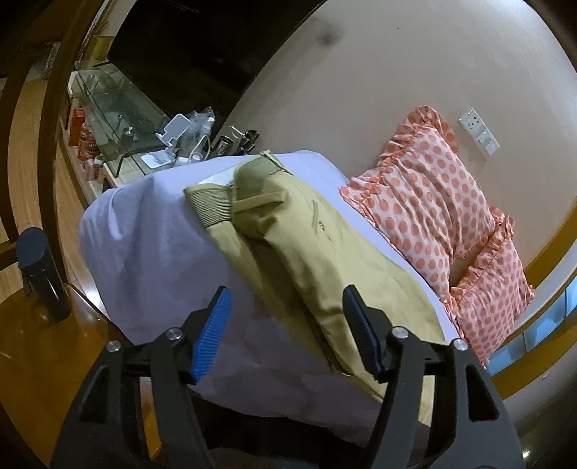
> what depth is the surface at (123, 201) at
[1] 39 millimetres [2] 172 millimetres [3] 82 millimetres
[2]
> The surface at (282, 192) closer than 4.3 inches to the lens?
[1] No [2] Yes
[1]
